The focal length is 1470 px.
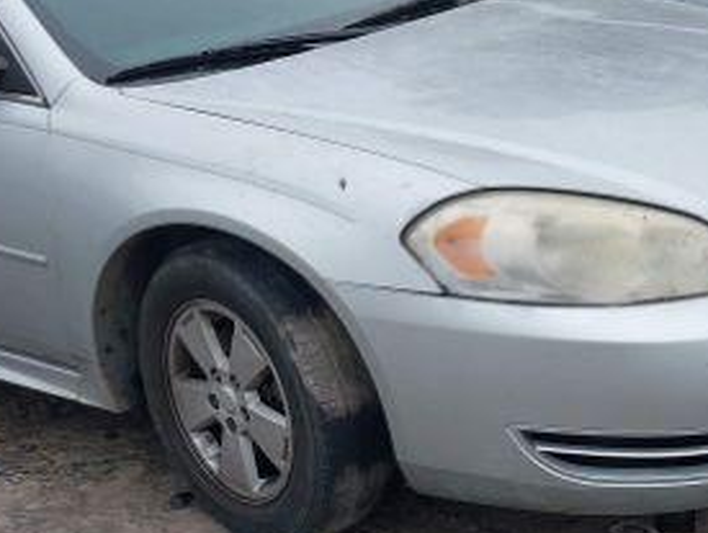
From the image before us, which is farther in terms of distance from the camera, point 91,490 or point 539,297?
point 91,490

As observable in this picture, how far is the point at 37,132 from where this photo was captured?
3.58m

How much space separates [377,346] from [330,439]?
0.83 ft

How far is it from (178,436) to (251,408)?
34 centimetres

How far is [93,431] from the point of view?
4276mm

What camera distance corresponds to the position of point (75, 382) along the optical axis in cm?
375

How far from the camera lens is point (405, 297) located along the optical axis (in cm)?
296

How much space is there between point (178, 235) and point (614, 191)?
1.02m

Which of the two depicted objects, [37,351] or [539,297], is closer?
[539,297]

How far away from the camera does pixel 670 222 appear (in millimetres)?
2931

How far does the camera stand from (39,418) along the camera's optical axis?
442 centimetres

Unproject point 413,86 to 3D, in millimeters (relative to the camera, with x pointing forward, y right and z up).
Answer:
(3425, 136, 418)

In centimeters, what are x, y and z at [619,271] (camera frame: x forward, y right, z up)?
(289, 51, -1)

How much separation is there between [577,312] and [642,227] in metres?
0.22

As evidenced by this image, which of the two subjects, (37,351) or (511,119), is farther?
(37,351)

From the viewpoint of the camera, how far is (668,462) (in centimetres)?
294

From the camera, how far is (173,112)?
339 cm

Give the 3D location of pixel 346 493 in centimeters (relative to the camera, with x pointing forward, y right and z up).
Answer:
(321, -2, -49)

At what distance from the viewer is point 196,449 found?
3518mm

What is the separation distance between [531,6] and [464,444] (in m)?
1.63

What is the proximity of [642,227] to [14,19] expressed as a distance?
171 centimetres
